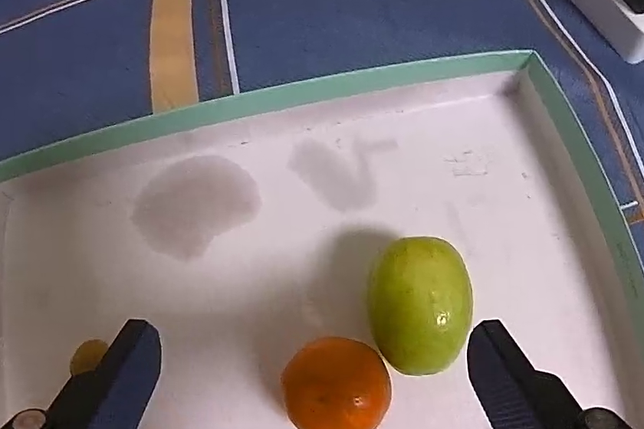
[INFO] the green apple near (421, 302) - width: 1.5 inches.
